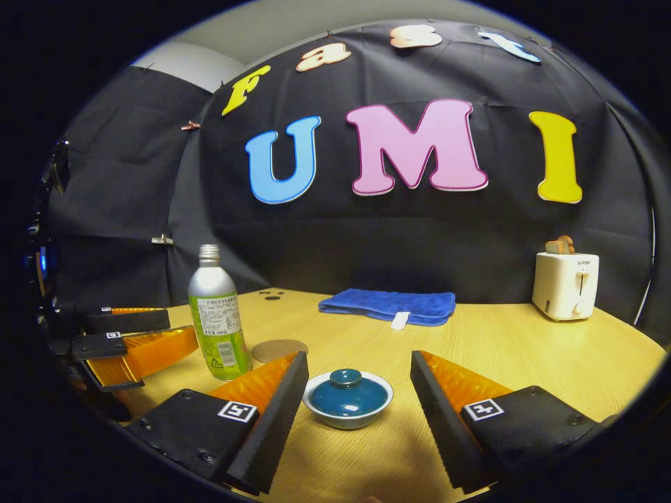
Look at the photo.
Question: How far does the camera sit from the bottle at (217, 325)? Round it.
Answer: The camera depth at the bottle at (217, 325) is 22 cm.

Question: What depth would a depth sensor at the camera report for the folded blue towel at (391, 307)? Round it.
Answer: The folded blue towel at (391, 307) has a depth from the camera of 57 cm.

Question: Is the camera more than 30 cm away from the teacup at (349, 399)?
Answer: no

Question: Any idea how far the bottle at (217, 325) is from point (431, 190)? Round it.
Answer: In the real scene, the bottle at (217, 325) and point (431, 190) are separated by 60 cm, point to point.

